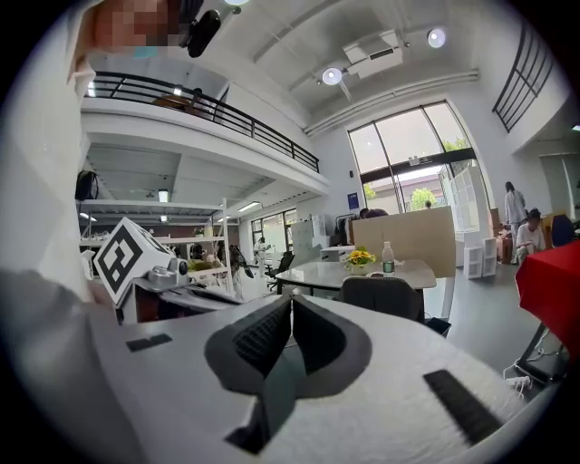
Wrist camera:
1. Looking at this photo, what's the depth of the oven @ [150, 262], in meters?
not visible
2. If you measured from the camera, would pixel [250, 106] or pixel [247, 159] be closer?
pixel [247, 159]
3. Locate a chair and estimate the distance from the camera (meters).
[387, 296], 0.52 m
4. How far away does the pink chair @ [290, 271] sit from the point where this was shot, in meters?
not in this picture
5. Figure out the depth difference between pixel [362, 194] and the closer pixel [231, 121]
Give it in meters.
approximately 1.37 m
